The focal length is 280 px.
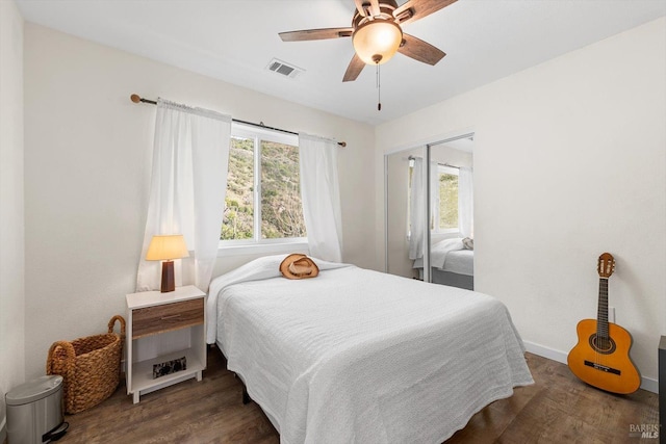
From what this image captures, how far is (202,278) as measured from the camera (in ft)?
8.36

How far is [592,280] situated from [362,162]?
2.81 meters

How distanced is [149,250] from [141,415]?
111 cm

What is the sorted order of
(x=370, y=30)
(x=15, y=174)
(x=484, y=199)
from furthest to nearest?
(x=484, y=199)
(x=15, y=174)
(x=370, y=30)

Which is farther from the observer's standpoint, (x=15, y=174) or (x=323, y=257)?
(x=323, y=257)

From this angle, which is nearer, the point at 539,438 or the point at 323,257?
the point at 539,438

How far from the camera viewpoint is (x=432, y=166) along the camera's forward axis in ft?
11.4

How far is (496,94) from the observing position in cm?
282

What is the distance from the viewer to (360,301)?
188cm

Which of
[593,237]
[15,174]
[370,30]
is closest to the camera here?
[370,30]

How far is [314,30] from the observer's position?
165 centimetres

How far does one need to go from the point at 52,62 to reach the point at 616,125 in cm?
429

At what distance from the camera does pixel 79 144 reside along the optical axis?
2.12 metres

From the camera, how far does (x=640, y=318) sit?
2.05m

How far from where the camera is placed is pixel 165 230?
7.81 feet

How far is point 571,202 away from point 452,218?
3.73 ft

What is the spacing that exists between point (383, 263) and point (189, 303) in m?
2.71

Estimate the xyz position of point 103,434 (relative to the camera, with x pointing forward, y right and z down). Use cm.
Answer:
(162, -134, 124)

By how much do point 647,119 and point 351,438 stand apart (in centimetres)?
289

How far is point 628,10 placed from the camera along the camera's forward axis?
1.88m

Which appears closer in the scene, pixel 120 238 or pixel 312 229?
pixel 120 238

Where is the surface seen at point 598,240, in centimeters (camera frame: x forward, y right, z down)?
(223, 215, 15)

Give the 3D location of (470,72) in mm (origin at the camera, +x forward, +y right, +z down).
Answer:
(2648, 1320, -1434)
